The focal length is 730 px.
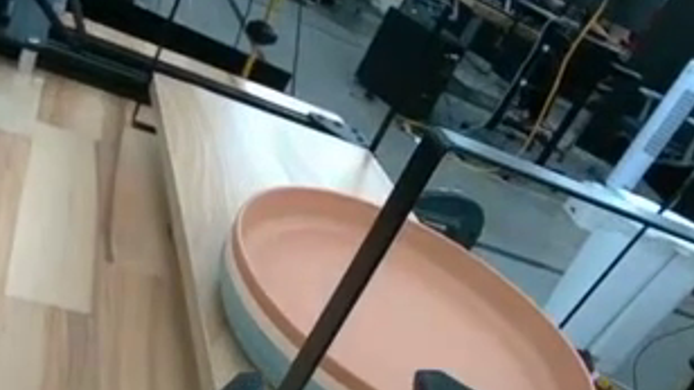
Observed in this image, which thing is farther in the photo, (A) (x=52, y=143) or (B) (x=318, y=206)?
(A) (x=52, y=143)

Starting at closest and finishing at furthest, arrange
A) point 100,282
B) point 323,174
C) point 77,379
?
point 77,379 < point 100,282 < point 323,174

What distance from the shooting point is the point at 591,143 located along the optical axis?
13.062 feet

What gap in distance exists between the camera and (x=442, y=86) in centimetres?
356.8

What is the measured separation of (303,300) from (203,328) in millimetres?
48

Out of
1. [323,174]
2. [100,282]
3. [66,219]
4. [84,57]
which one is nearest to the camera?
[100,282]

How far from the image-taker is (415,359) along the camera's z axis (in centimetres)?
35.2

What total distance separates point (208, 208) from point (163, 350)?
3.41 inches

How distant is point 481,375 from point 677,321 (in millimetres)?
2848

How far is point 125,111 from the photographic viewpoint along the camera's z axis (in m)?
0.585

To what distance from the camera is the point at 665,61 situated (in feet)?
12.857

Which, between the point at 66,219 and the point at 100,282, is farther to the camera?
the point at 66,219

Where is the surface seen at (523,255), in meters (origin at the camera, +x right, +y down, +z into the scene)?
(0.729, 0.261, 3.118)

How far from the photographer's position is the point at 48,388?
28.7cm

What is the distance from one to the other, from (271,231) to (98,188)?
0.521 ft

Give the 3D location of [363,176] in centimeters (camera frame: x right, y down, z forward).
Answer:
(1.1, -1.2, 56.7)

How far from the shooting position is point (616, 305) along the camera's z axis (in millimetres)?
2641

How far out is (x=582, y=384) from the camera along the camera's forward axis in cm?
35.7

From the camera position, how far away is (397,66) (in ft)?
11.763

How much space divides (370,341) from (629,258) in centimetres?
245.9

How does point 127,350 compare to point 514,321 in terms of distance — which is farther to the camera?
point 514,321

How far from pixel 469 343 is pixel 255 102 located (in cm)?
39.1

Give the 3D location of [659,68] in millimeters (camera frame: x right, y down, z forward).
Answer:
(1562, -622, 3926)
